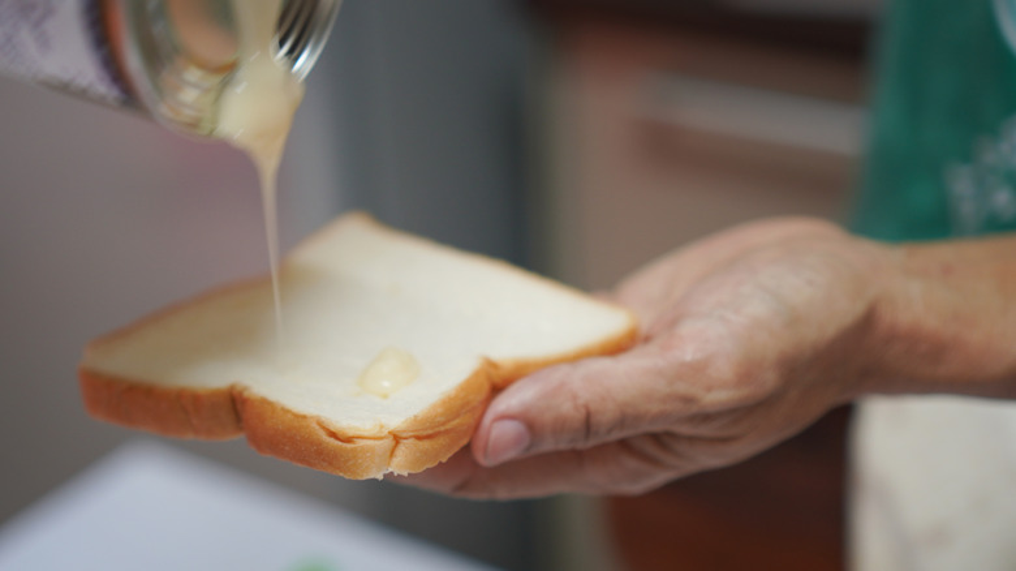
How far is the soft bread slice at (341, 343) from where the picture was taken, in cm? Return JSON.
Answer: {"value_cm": 35.7}
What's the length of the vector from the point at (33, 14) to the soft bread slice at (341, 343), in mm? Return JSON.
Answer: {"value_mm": 115}
